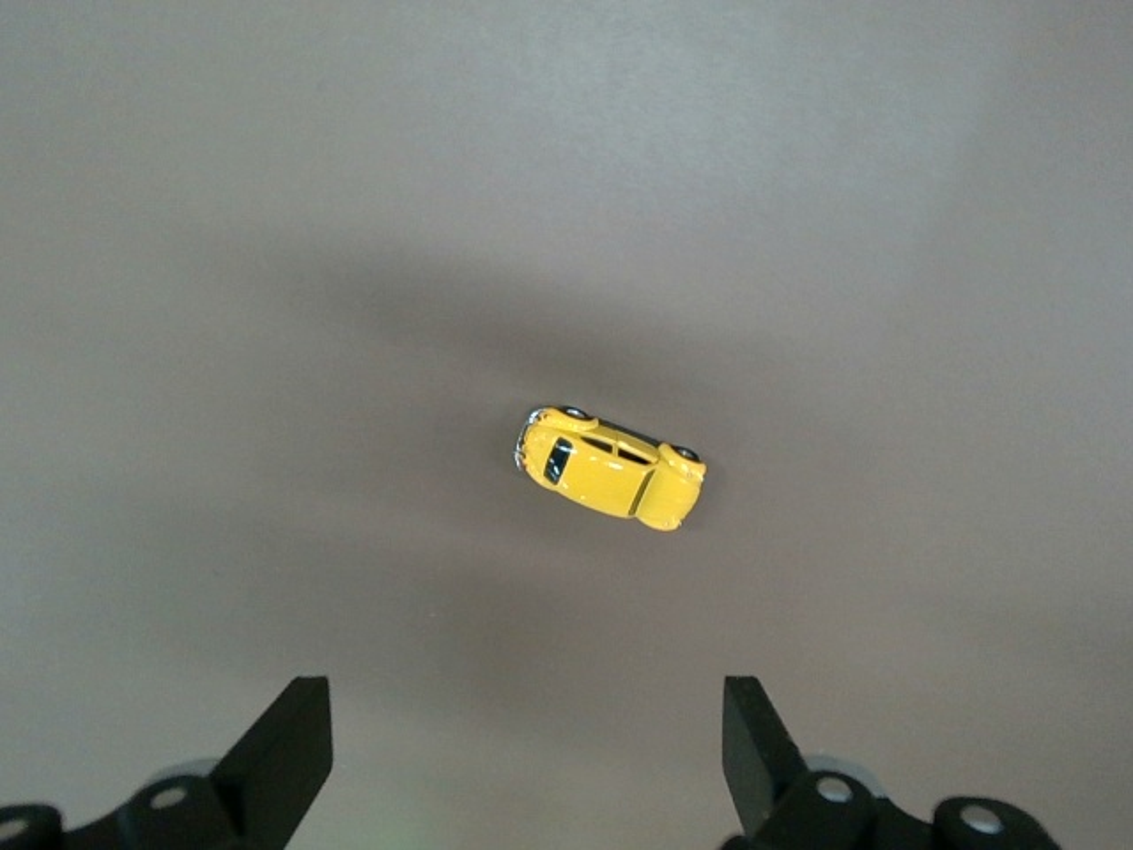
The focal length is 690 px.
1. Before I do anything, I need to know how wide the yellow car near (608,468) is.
5.0 centimetres
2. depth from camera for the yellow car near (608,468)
37.1 centimetres
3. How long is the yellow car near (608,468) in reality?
10.6 centimetres
